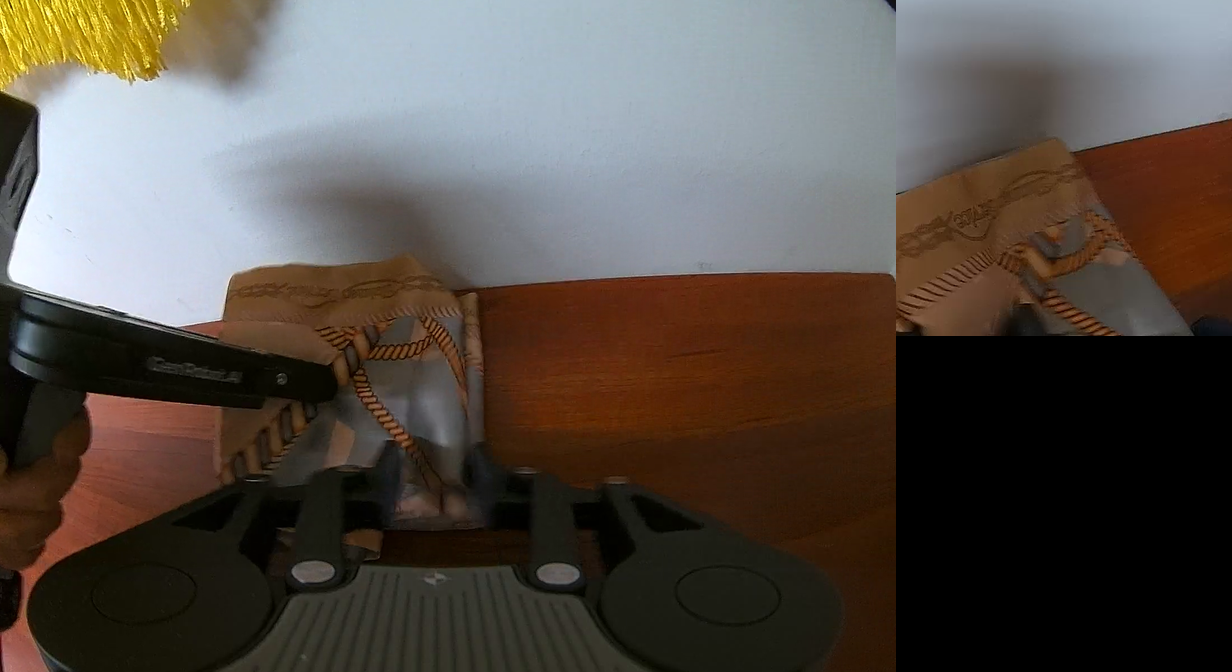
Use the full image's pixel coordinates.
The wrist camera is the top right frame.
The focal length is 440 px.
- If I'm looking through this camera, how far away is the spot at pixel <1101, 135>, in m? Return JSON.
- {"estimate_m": 0.271}
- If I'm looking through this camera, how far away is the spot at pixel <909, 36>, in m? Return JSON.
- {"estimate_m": 0.151}
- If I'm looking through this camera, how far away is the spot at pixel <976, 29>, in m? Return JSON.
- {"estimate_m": 0.164}
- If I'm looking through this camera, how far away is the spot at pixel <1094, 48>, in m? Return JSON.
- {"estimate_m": 0.207}
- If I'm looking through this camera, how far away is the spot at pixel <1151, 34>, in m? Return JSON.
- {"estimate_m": 0.218}
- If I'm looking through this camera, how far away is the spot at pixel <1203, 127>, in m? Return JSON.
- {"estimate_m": 0.331}
